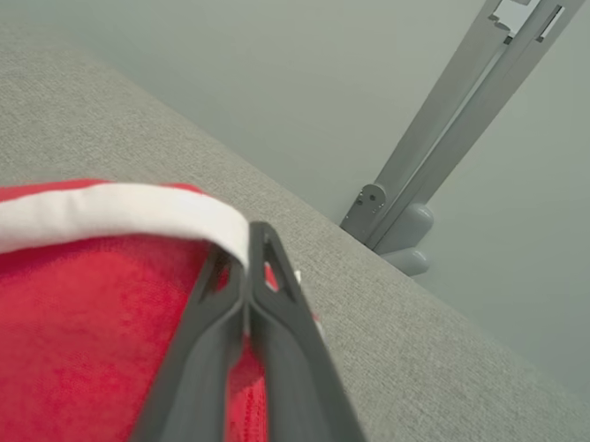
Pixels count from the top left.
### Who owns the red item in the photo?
The photo can't tell me that.

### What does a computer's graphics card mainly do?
It renders images for display.

### Which of these two is further from the camera: point (x=529, y=323), the grey metal post at pixel (x=495, y=52)?
It's point (x=529, y=323).

### Point (x=121, y=52) closer than 100 cm to the lens?
yes

### What is the range offset of point (x=427, y=180) behind point (x=460, y=78)? [centimeters]
Approximately 7.5 cm.

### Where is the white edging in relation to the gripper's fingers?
The white edging runs to the tips of the gripper's dark fingers.

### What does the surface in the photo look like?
It is a plain grey surface with a fine speckled texture.

### depth from camera for point (x=453, y=10)
[centimeters]
About 44.0 cm.

